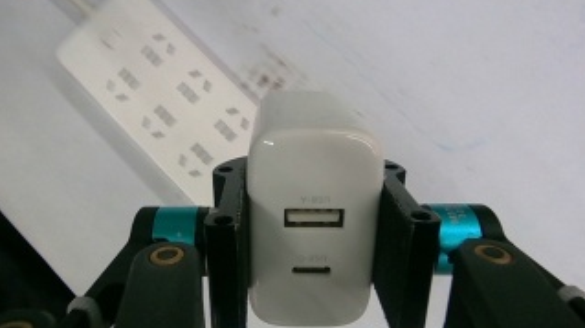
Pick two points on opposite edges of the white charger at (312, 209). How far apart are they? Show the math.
Physical size ≈ 2.9 cm
Endpoints: (251, 204), (376, 215)
Size in pixels = √((376 - 251)² + (215 - 204)²) = 125 px
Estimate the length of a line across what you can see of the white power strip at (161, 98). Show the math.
Physical size ≈ 8.5 cm
Endpoints: (126, 133), (204, 56)
Size in pixels = √((204 - 126)² + (133 - 56)²) = 110 px
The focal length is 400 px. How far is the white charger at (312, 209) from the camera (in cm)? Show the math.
Distance from the camera = focal length × physical size / size in pixels = 400 × 2.9 / 125 = 9.3 cm
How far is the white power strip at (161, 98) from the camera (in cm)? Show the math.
Distance from the camera = focal length × physical size / size in pixels = 400 × 8.5 / 110 = 30.9 cm
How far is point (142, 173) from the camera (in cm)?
33.4
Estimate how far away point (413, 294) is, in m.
0.083
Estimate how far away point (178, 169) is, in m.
0.303
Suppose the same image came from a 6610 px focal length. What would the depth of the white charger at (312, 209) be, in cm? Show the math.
Distance from the camera = focal length × physical size / size in pixels = 6610 × 2.9 / 125 = 153.4 cm
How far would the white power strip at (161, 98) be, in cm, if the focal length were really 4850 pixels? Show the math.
Distance from the camera = focal length × physical size / size in pixels = 4850 × 8.5 / 110 = 374.8 cm
